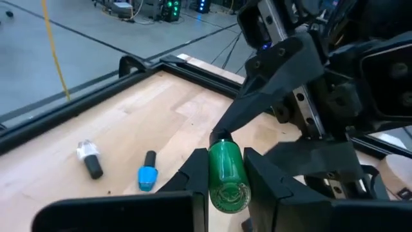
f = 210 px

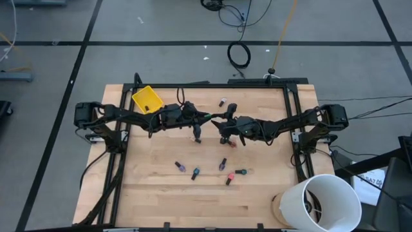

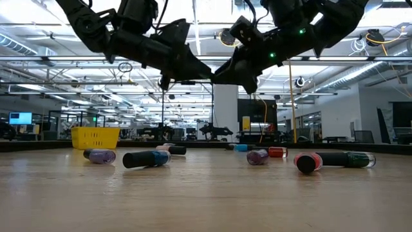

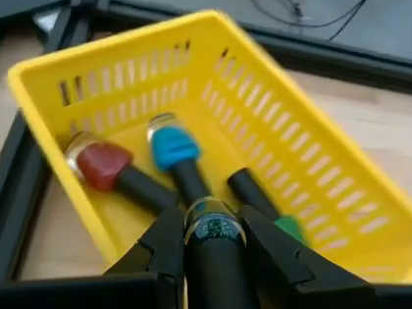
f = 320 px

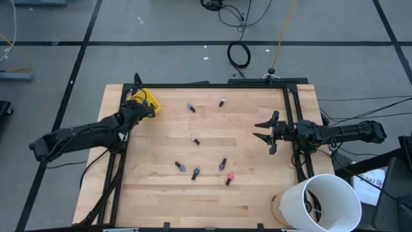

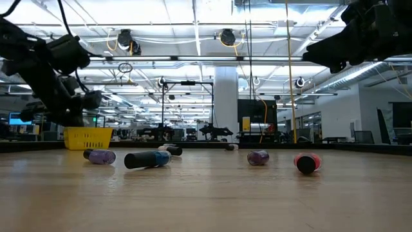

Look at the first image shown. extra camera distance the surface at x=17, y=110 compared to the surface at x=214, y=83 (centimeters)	90.1
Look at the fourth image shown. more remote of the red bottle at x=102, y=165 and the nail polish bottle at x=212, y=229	red bottle
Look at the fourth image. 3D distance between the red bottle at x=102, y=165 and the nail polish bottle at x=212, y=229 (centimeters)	8.6
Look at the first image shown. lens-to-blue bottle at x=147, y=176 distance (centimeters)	27.7
